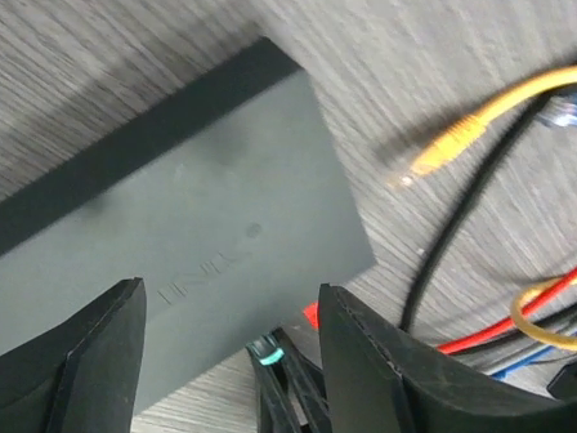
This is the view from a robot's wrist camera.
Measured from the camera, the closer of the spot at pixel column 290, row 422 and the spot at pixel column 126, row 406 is the spot at pixel column 126, row 406.
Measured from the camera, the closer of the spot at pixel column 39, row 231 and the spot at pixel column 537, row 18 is the spot at pixel column 39, row 231.
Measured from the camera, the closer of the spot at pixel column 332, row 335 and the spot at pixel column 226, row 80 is the spot at pixel column 332, row 335.
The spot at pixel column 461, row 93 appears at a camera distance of 22.7 cm.
